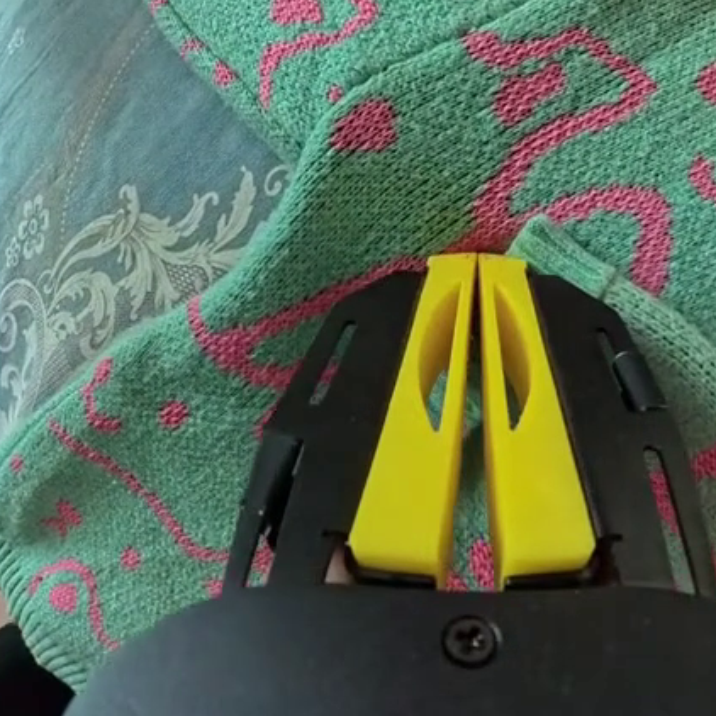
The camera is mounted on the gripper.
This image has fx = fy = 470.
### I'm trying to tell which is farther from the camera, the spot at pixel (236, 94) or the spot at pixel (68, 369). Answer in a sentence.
The spot at pixel (68, 369) is farther.

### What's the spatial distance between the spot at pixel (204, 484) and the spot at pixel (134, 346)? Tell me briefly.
Looks like 7 centimeters.

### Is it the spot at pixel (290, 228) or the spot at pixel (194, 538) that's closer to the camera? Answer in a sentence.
The spot at pixel (290, 228) sits closer.

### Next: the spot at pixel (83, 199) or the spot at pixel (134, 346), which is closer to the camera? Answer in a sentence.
The spot at pixel (134, 346) is closer.

